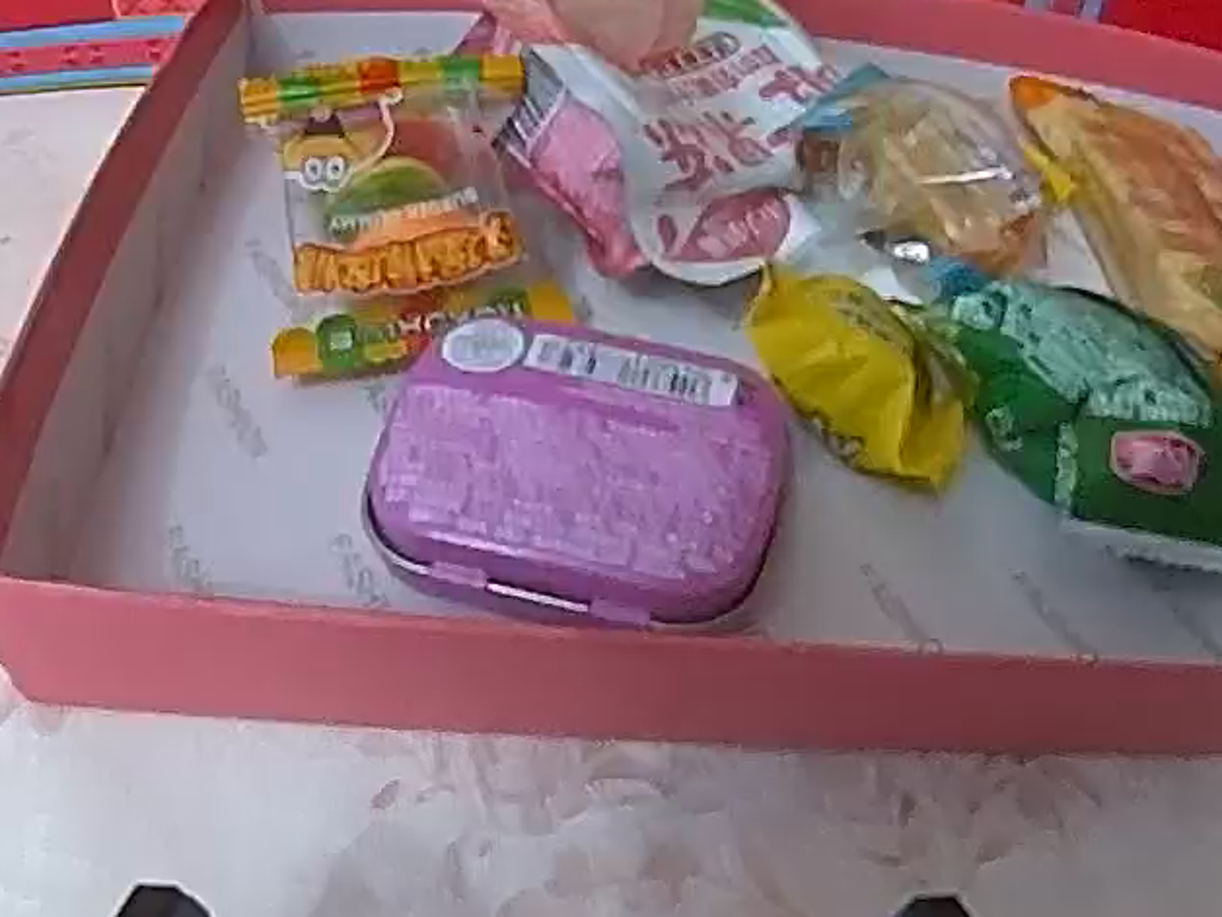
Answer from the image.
Operator: Suppose you stand behind the camera facing the same way. Which shoulder, left or right, is the yellow wrapped sweet farther from?
(A) left
(B) right
Robot: A
Operator: Going sideways from the left border of the picture to the green packet at column 1125, row 433, would the path cross the yellow wrapped sweet's horizontal position?
(A) yes
(B) no
Robot: A
